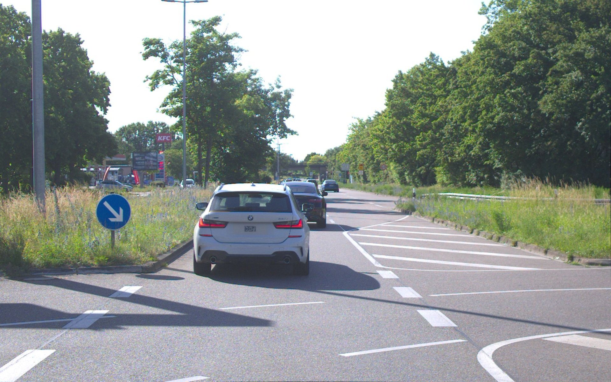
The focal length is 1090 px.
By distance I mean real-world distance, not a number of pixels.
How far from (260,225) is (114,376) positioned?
24.6 ft

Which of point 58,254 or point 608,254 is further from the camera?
point 608,254

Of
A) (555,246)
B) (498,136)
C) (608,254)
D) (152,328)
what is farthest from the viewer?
(498,136)

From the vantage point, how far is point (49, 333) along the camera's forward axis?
10599 mm

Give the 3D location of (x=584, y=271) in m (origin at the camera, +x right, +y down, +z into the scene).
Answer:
(4.80, 1.43, 18.62)

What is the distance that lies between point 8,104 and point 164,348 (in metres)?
66.3

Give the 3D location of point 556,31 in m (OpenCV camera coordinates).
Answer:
(15.42, -9.45, 66.51)

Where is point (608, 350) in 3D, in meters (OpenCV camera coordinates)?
(2.76, 1.46, 9.84)

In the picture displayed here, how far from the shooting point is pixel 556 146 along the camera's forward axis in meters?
66.8

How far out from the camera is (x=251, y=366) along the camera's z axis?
8843 millimetres

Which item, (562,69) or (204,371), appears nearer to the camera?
(204,371)

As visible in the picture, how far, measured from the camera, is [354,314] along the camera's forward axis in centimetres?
1225

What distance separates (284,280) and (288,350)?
669 cm

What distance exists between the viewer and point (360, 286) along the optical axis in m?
15.6

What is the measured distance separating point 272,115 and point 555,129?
21539mm

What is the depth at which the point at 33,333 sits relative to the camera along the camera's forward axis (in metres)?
10.6

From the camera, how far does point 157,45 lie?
63.0m

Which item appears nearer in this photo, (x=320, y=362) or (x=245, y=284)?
(x=320, y=362)

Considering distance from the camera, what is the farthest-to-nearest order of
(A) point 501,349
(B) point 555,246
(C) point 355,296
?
(B) point 555,246 → (C) point 355,296 → (A) point 501,349

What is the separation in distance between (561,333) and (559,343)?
2.30 feet

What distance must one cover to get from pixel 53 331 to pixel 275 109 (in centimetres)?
6791

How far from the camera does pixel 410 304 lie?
13392 millimetres

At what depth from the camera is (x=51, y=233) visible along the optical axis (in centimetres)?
1989
